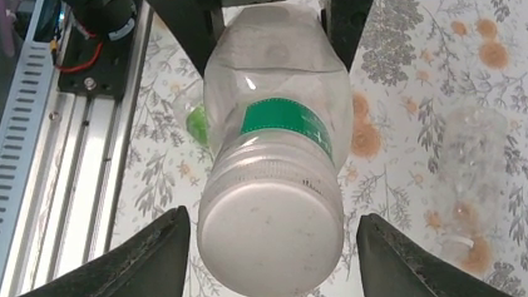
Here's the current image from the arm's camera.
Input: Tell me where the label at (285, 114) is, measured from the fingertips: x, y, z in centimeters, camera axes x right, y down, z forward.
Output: (0.4, -3.4, 1.0)
